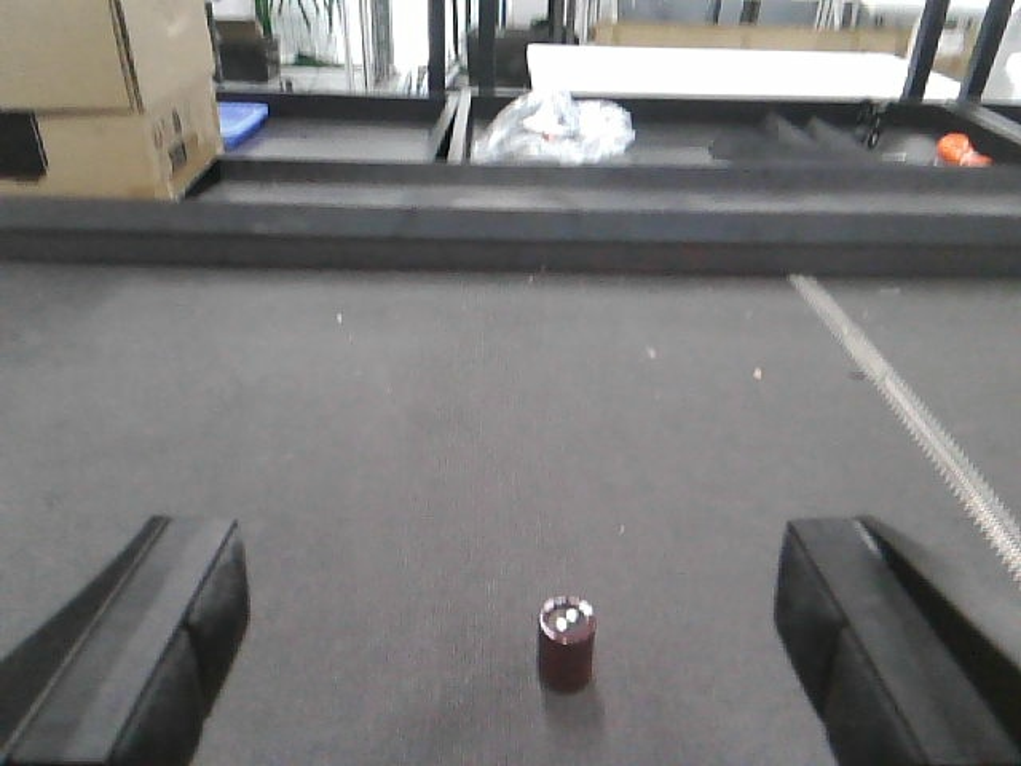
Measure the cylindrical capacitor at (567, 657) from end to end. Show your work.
Real size ~ 4.8 cm
Opposite edges: (567, 597), (567, 691)
Size in pixels = 691 - 597 = 94 px
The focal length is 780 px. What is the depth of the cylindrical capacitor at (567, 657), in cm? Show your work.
Depth = focal length * real size / size in pixels = 780 * 4.8 / 94 = 39.8 cm
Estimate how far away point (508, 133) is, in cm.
151.1
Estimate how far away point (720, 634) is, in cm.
45.9
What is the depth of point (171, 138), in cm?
91.8
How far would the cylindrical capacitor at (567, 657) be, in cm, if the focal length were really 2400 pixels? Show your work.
Depth = focal length * real size / size in pixels = 2400 * 4.8 / 94 = 122.6 cm
